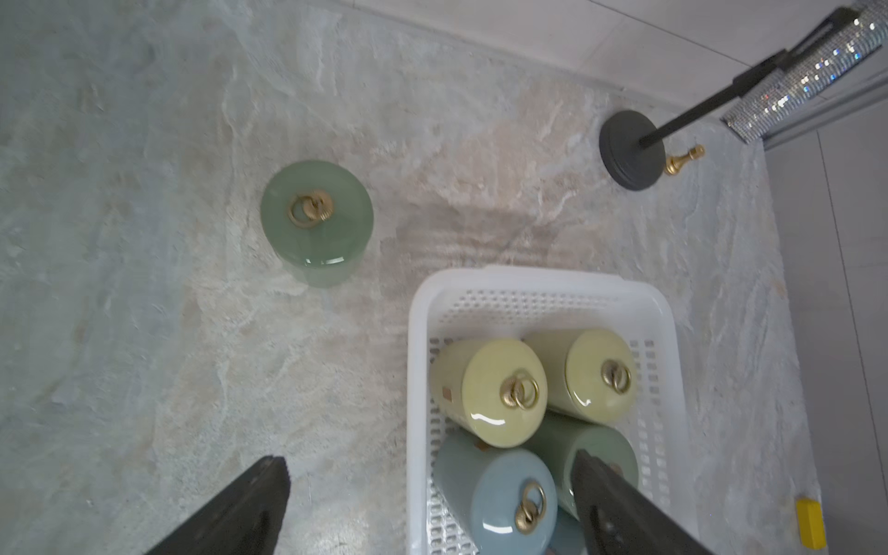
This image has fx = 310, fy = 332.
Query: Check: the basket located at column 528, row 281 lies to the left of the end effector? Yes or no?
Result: No
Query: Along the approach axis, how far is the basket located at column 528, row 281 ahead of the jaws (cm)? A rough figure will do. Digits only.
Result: 17
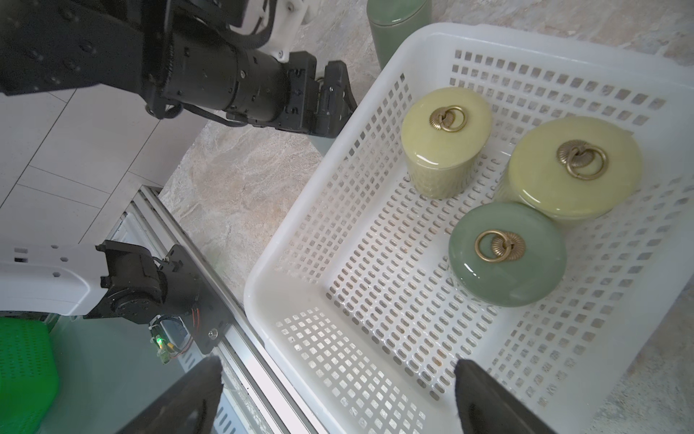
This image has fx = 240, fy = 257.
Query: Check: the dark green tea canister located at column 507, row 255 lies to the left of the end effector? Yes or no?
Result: No
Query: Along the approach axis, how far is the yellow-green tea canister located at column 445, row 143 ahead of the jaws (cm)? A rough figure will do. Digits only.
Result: 18
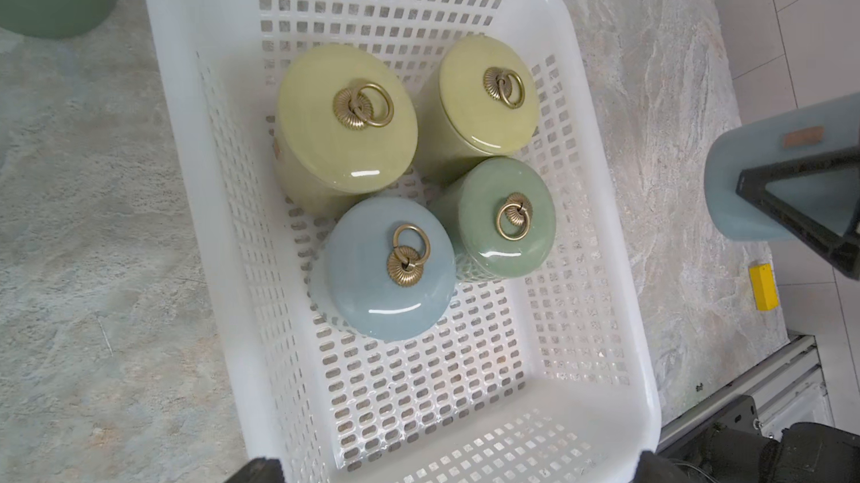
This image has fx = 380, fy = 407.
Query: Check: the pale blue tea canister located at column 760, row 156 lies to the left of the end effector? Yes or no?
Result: No
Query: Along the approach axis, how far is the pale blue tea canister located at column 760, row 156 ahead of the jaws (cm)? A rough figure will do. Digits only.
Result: 19
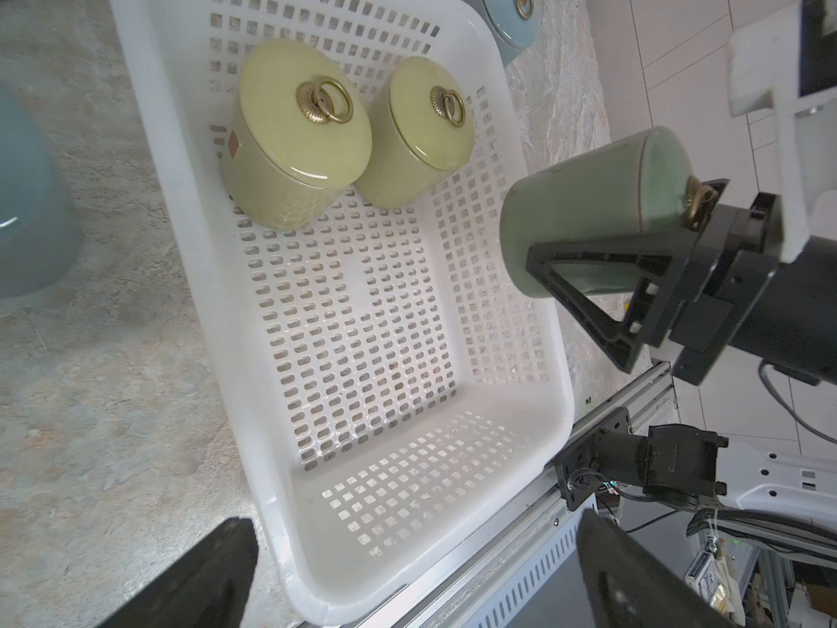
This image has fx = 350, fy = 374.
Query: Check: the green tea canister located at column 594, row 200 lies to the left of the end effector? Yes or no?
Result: No
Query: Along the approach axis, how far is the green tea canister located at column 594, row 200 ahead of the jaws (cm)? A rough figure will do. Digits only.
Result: 14
